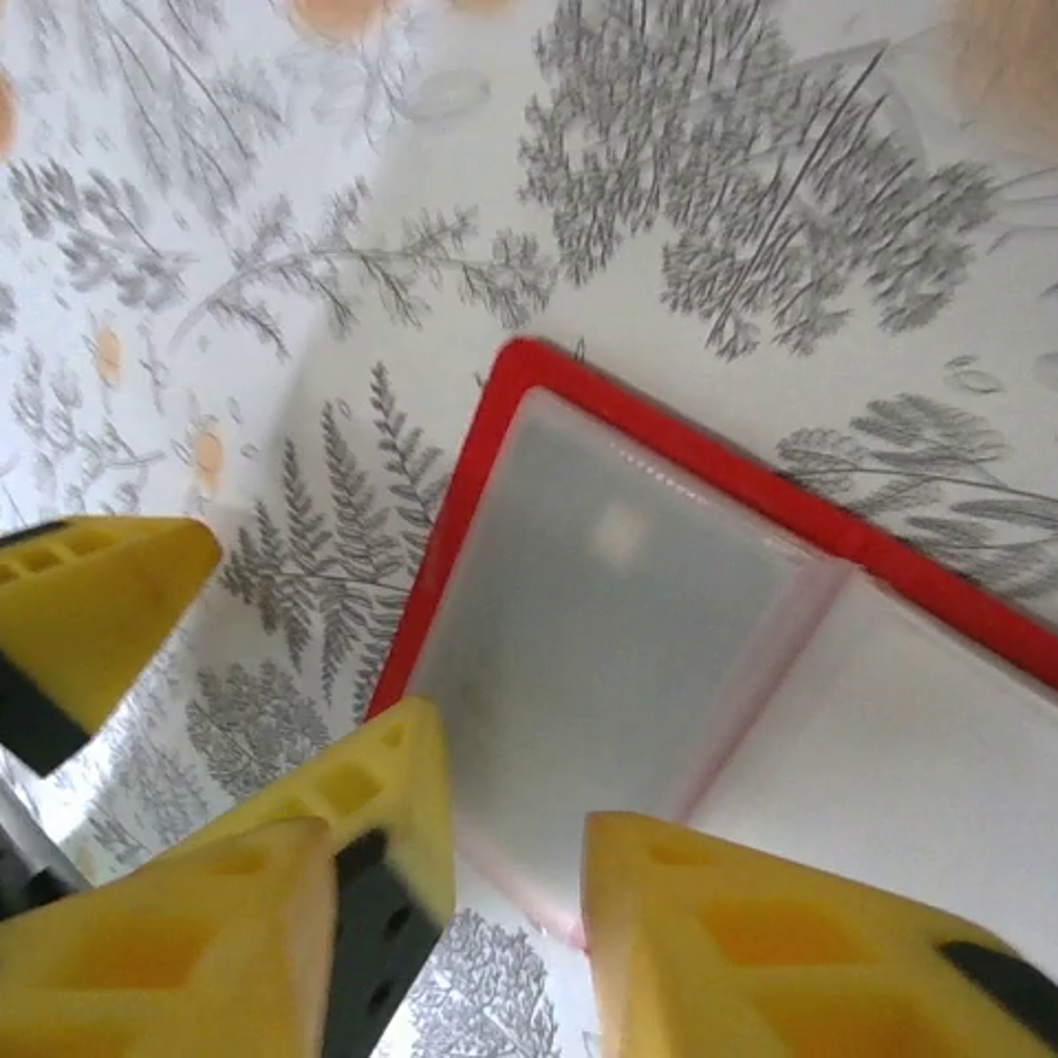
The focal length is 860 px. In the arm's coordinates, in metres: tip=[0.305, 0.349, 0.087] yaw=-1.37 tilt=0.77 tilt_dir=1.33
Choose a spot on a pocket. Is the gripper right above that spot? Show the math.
Pocket: pixel (620, 574)
Going straight down, the gripper lands at: (742, 683)
Offset right in the image ≈ -0.023 m
Offset up in the image ≈ 0.018 m
Image right, in the arm's axes = (cos(yaw), sin(yaw)) = (cos(-1.37), sin(-1.37)) = (0.199, -0.980)
Image up, in the arm's axes = (-sin(yaw), cos(yaw)) = (0.980, 0.199)
Move = offset right × image right + offset up × image up = -0.023 × (0.199, -0.980) + 0.018 × (0.980, 0.199) = (0.013, 0.026) m
Goal = tip + move = (0.305, 0.349) + (0.013, 0.026) = (0.318, 0.375) m
Length of the move = √(0.013² + 0.026²) = 0.029 m
Lined up (within 0.02 m)? 0.029 ≥ 0.02, so no
